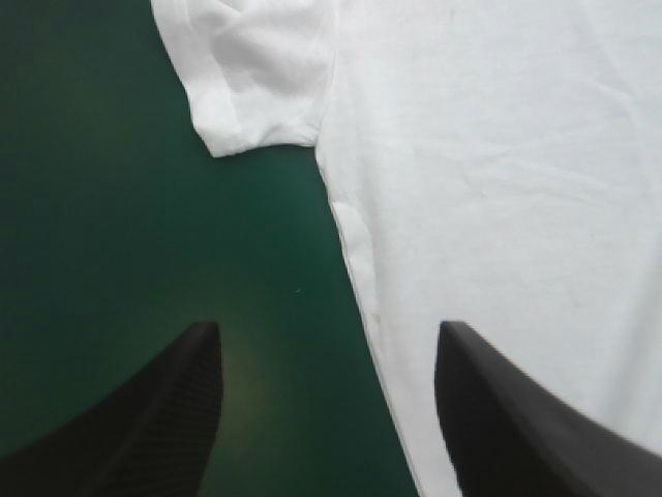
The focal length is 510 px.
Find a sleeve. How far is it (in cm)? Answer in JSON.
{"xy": [251, 59], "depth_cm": 28.0}
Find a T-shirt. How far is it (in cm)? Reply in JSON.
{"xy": [483, 134], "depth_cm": 26.8}
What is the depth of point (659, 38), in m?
0.256
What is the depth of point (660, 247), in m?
0.253
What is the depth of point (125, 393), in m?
0.085
